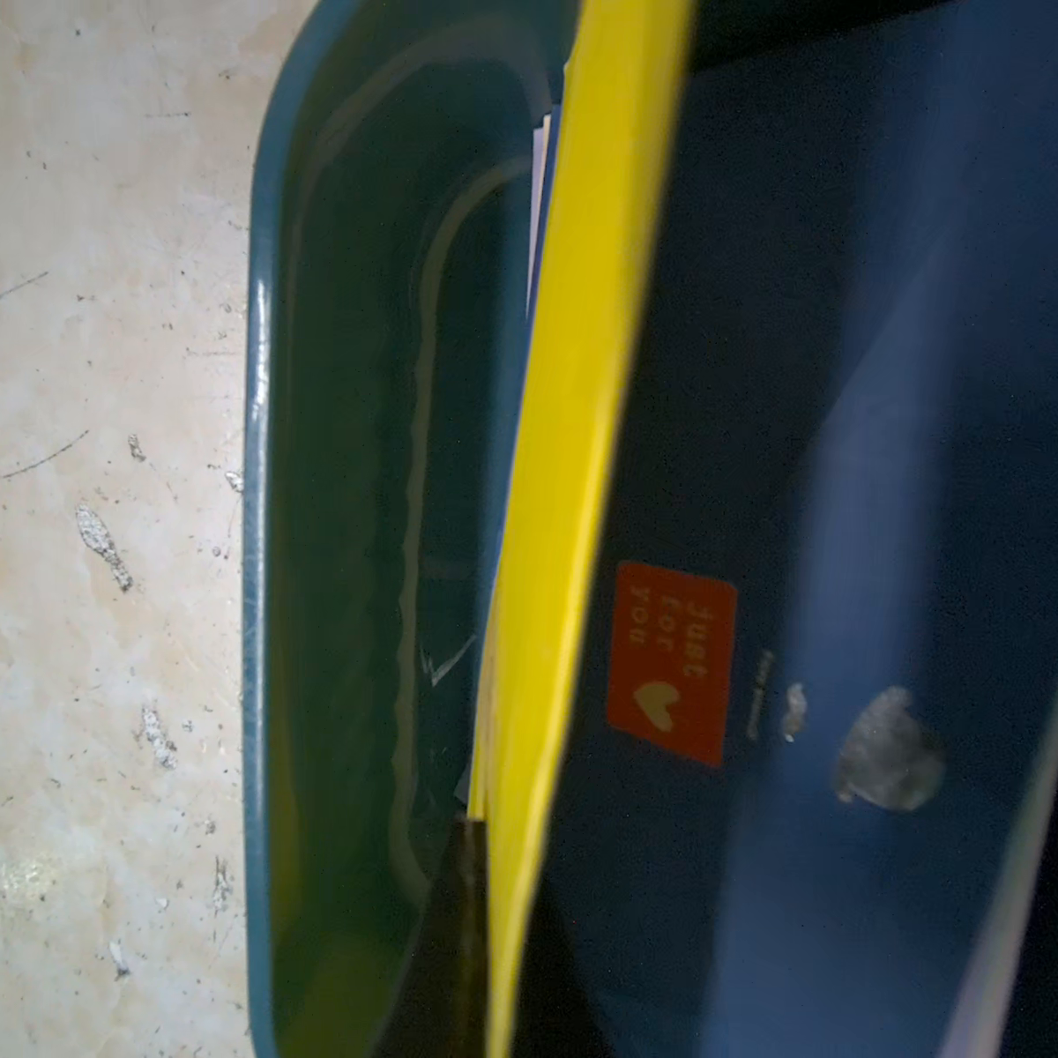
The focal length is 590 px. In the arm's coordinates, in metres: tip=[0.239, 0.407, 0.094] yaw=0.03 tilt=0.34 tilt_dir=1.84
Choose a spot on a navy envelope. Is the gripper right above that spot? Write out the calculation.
Navy envelope: at (883, 458)
Where the gripper would land: (494, 659)
Error right in the picture ≈ 0.068 m
Error up in the picture ≈ 0.058 m
Picture right, in the arm's axes = (cos(yaw), sin(yaw)) = (cos(0.03), sin(0.03)) = (1.000, 0.030)
Picture up, in the arm's axes = (-sin(yaw), cos(yaw)) = (-0.030, 1.000)
Move = error right * picture right + error up * picture up = 0.068 * (1.000, 0.030) + 0.058 * (-0.030, 1.000) = (0.066, 0.060) m
Target = tip + move = (0.239, 0.407) + (0.066, 0.060) = (0.305, 0.467) m
Distance to move = sqrt(0.066^2 + 0.060^2) = 0.089 m
Lined up (within 0.02 m)? 0.089 >= 0.02, so no
